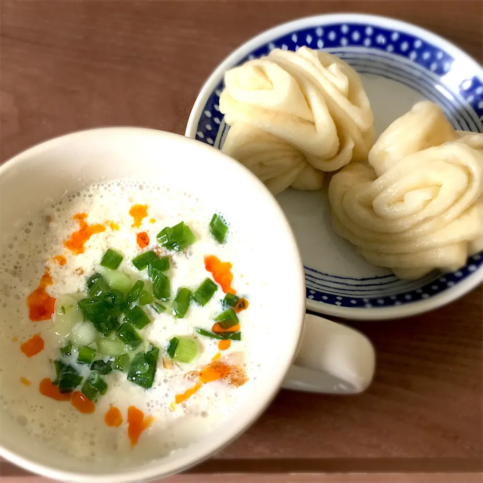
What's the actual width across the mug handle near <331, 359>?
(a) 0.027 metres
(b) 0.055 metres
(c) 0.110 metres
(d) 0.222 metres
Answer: (a)
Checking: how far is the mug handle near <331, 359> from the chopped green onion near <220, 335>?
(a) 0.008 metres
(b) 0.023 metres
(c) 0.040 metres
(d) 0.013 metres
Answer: (c)
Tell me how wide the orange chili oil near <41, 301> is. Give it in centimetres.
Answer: 1.0 centimetres
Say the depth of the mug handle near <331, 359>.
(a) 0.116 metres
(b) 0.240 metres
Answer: (b)
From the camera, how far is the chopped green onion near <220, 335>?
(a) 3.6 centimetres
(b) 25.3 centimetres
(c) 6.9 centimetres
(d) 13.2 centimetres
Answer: (b)
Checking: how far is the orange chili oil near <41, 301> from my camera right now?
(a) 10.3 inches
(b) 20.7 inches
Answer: (a)
